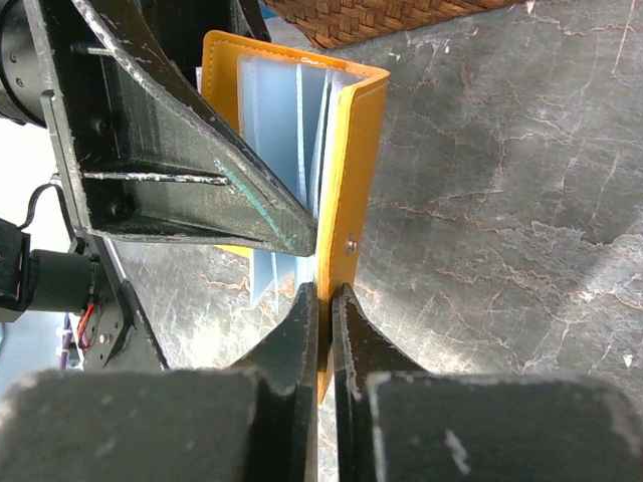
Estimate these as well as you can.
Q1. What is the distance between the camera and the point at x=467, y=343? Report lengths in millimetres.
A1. 190mm

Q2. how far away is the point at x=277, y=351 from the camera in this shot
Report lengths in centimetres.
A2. 8.7cm

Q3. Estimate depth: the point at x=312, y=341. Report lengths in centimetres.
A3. 9.4cm

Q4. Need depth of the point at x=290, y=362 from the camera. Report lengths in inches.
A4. 3.2in

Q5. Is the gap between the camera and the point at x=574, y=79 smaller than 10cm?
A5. No

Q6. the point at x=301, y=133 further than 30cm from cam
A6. No

